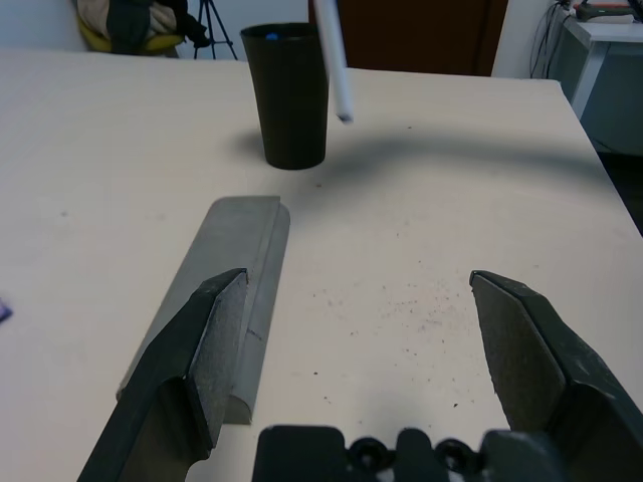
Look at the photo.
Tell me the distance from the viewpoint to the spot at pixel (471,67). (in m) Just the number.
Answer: 1.894
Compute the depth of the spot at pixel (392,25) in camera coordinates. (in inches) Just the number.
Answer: 75.3
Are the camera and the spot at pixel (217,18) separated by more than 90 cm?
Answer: yes
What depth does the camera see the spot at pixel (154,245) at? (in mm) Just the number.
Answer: 283
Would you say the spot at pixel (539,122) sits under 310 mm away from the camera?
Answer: no
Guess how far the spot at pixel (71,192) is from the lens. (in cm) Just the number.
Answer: 34.9
